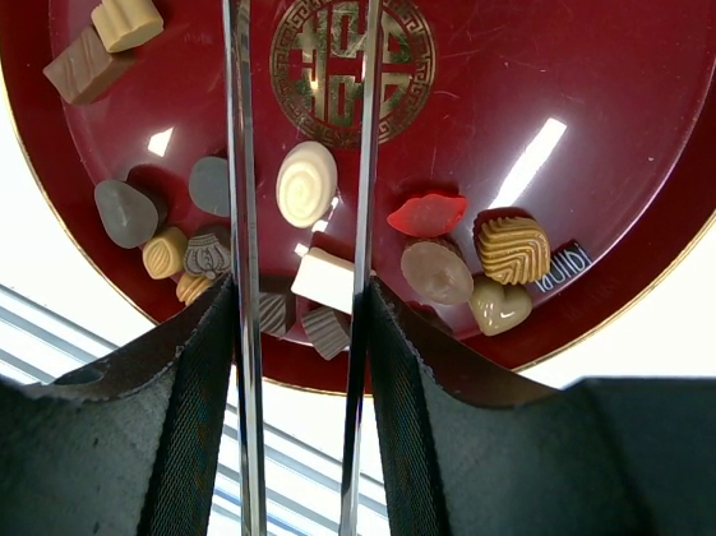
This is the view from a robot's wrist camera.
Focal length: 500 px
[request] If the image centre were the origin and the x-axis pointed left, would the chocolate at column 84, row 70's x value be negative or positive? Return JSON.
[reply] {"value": "positive"}
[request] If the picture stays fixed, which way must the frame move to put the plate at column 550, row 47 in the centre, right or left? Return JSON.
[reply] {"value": "right"}
